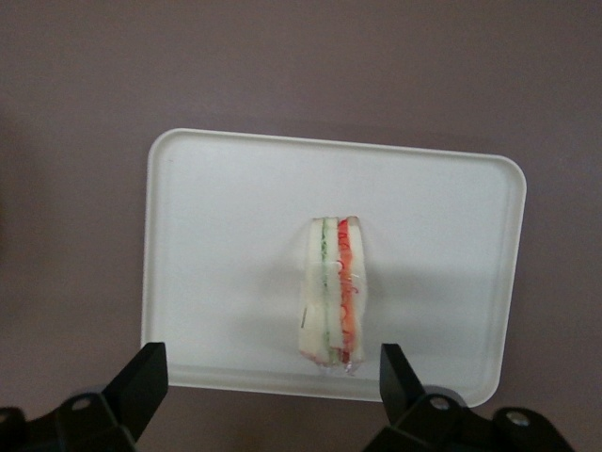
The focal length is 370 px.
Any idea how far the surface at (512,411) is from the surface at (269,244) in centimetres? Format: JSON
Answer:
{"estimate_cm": 29.2}
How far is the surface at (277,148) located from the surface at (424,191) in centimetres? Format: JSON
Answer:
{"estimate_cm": 15.4}
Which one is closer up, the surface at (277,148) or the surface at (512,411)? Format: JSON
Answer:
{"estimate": "surface at (512,411)"}
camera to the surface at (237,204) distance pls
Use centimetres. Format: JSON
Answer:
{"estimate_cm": 37.1}
